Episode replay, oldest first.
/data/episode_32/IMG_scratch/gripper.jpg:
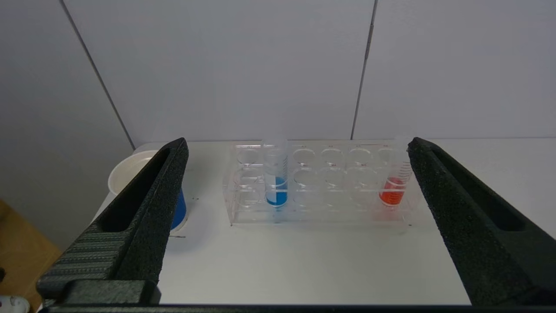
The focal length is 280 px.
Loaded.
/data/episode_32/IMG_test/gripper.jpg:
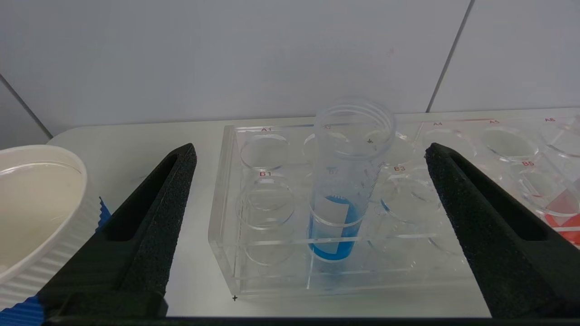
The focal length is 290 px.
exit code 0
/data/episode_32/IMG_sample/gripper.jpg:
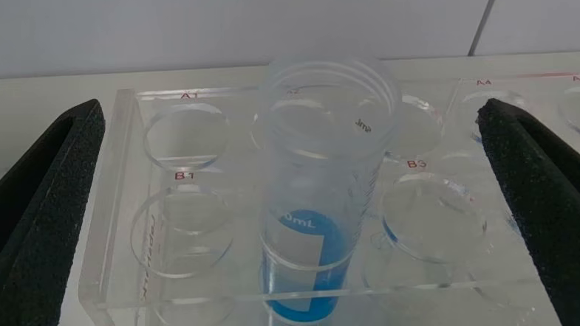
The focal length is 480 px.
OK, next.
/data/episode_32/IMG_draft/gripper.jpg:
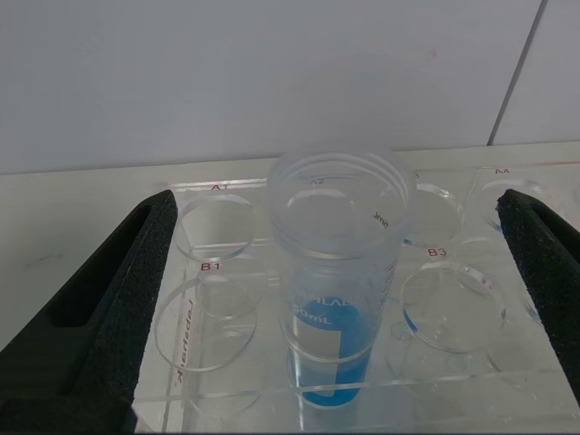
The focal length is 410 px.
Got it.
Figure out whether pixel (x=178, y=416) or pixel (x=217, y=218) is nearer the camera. pixel (x=178, y=416)
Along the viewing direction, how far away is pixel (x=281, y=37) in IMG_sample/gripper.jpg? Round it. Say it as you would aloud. twenty-eight centimetres
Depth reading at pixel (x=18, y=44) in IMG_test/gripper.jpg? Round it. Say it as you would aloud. twenty-four centimetres
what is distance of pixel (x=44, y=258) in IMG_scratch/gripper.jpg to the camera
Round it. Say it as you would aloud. one hundred sixteen centimetres
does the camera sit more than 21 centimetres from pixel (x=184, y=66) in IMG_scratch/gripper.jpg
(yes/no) yes
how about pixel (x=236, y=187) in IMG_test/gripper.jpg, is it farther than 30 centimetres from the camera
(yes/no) no
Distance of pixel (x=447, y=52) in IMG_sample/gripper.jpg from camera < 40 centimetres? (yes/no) yes
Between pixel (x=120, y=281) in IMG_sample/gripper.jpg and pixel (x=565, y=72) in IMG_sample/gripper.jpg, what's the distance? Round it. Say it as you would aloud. thirty centimetres
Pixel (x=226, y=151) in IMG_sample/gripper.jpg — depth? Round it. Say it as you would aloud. twenty-three centimetres
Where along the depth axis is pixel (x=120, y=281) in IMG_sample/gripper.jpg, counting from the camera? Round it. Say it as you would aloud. twenty centimetres
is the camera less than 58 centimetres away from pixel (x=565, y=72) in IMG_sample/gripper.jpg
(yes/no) yes
